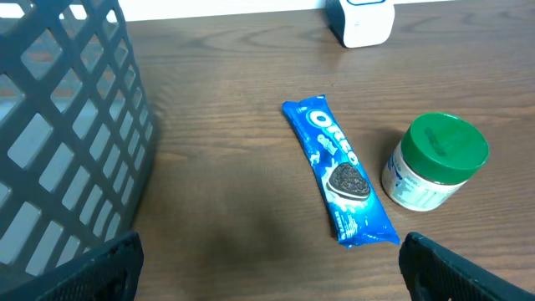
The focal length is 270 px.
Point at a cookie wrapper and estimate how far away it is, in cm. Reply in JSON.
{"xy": [363, 225], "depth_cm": 25.2}
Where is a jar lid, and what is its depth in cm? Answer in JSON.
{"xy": [445, 145], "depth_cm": 23.3}
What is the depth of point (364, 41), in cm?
46.2
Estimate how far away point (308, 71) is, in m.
0.43
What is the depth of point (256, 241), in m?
0.26
